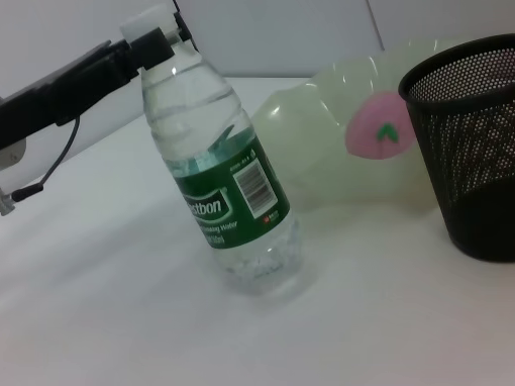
Input: Judging by the image, how wide do you think the bottle seen at (209, 148) is, in centimeters? Number only.
Output: 5.6
Input: Length of the bottle seen at (209, 148), in centimeters? Number only.
Output: 18.0
Input: Which is farther out, the bottle seen at (209, 148) or the trash can?
Output: bottle
